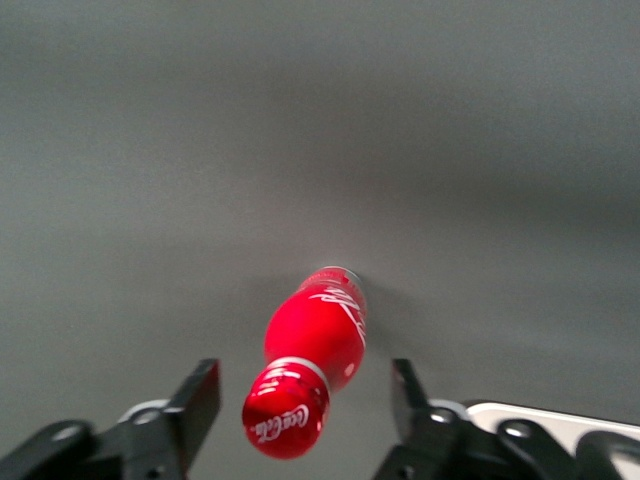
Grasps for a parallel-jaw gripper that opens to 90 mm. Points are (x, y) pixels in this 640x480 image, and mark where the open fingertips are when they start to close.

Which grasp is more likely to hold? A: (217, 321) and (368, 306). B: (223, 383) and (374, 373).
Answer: B

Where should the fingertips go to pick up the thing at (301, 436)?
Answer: [[238, 343], [367, 383]]

